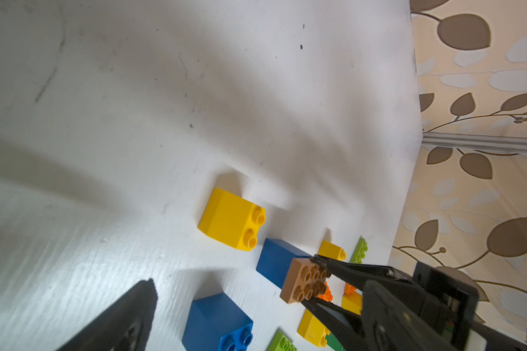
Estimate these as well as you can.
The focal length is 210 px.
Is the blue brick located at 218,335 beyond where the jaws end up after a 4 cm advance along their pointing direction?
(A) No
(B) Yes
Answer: A
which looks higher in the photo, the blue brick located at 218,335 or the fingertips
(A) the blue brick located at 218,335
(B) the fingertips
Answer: B
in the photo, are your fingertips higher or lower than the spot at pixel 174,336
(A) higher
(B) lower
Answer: A
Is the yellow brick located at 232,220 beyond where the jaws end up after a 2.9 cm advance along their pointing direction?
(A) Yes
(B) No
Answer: A
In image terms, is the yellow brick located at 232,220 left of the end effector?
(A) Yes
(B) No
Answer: A
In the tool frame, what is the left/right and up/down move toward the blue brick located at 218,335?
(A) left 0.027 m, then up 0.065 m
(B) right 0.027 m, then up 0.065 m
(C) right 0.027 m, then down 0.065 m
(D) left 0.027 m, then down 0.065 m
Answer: D
